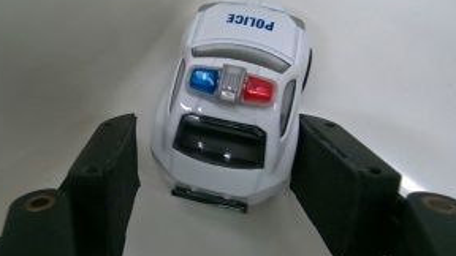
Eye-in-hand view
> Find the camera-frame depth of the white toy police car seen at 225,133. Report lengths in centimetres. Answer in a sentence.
The z-distance from the camera to the white toy police car seen at 225,133 is 8.6 centimetres.
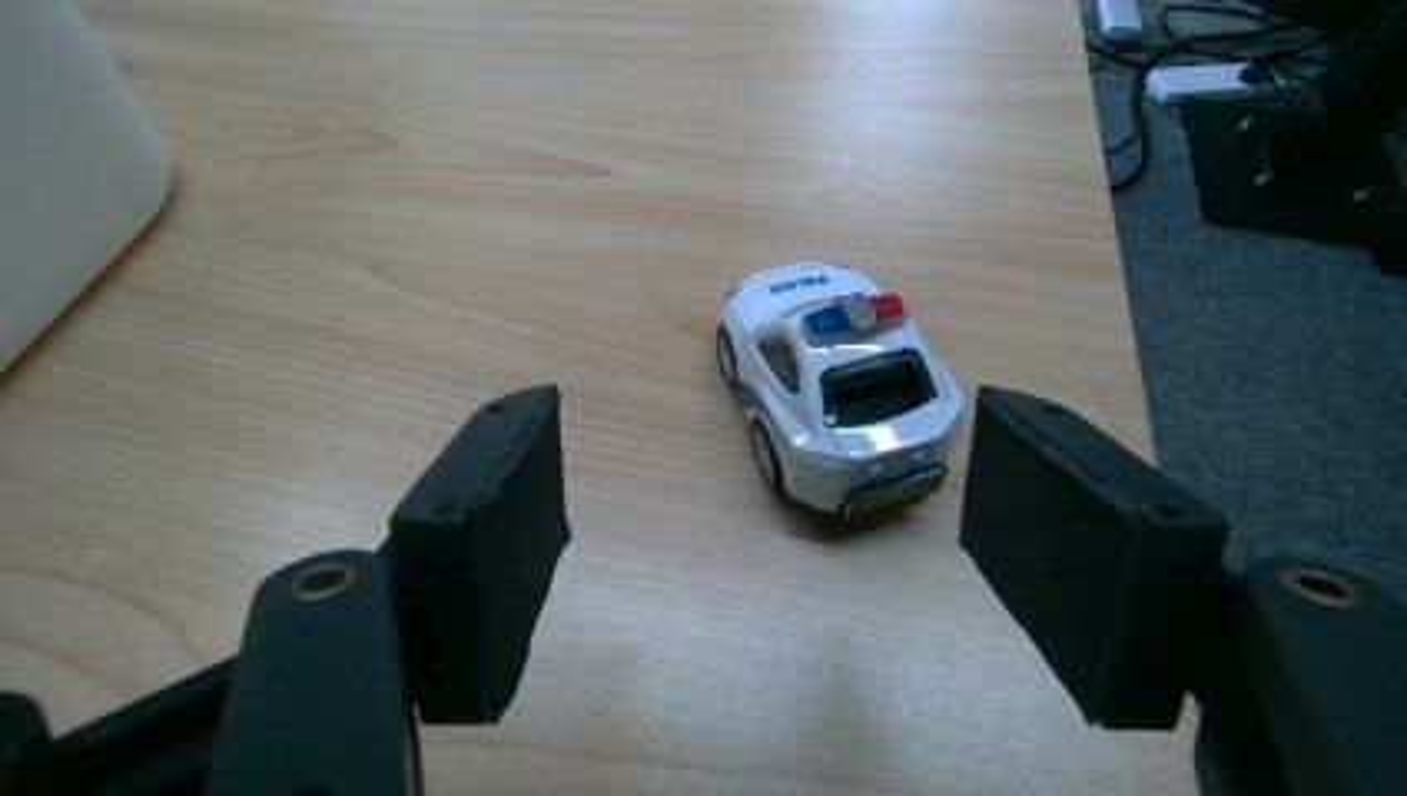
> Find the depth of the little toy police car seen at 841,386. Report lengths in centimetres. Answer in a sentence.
The z-distance from the camera to the little toy police car seen at 841,386 is 14.5 centimetres.
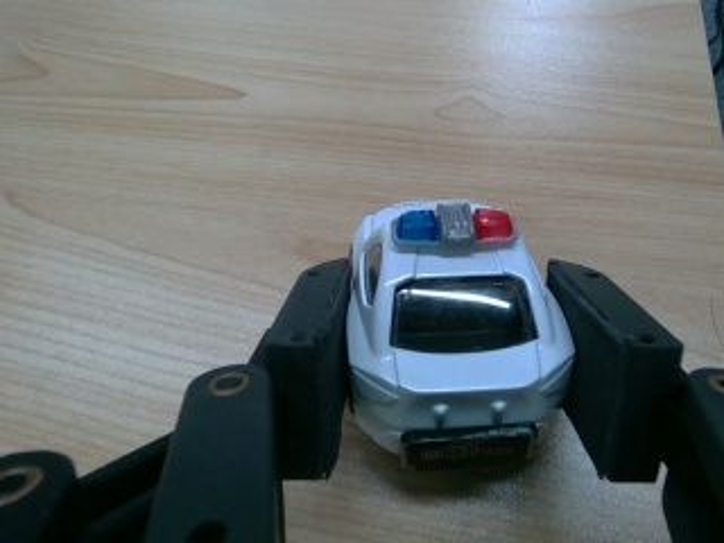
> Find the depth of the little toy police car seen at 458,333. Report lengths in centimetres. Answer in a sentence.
The z-distance from the camera to the little toy police car seen at 458,333 is 8.0 centimetres.
